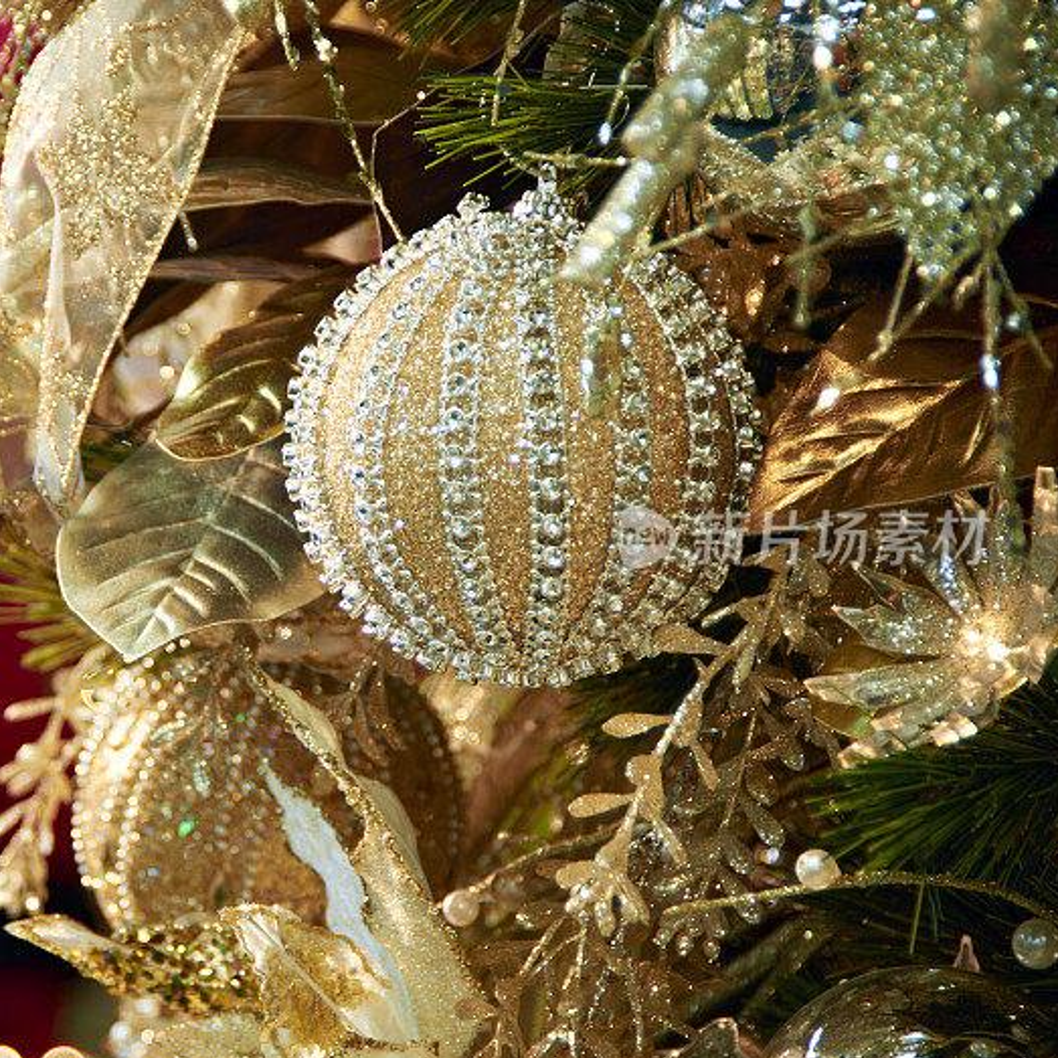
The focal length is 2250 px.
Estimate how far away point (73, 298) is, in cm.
48.0
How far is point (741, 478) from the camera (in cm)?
45.4
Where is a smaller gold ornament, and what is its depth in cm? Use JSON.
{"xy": [516, 450], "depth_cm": 43.7}
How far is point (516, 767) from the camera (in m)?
0.617
